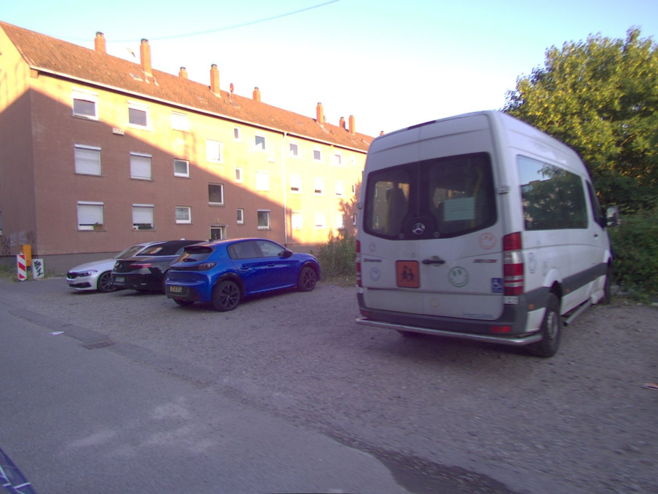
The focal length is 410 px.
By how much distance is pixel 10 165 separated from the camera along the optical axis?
20.7 m

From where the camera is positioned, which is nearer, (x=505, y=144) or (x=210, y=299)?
(x=505, y=144)

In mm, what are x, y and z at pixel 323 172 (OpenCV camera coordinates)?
(-470, -6223, 35150)

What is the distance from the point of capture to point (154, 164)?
909 inches

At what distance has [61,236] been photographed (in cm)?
1935

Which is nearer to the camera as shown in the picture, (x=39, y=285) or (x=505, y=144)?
(x=505, y=144)

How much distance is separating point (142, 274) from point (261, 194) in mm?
19491

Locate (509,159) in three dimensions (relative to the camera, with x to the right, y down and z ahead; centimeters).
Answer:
(168, -79, 390)

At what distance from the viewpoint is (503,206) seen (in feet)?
12.8

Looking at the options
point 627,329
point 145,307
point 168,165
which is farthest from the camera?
point 168,165

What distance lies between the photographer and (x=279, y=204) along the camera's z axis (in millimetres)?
30872

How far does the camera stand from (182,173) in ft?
81.3

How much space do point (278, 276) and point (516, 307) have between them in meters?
6.34

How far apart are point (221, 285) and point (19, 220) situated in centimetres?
1781

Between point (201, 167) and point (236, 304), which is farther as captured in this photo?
point (201, 167)

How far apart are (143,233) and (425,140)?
70.2 feet

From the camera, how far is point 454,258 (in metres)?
4.14

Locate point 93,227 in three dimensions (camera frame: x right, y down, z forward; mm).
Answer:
(-12139, -1003, 20664)

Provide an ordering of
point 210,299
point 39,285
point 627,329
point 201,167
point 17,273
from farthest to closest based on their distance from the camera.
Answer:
1. point 201,167
2. point 17,273
3. point 39,285
4. point 210,299
5. point 627,329

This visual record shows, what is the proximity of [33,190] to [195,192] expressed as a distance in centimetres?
866

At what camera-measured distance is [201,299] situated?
796 cm

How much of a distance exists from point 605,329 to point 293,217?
27554 millimetres

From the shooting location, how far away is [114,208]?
21308 millimetres
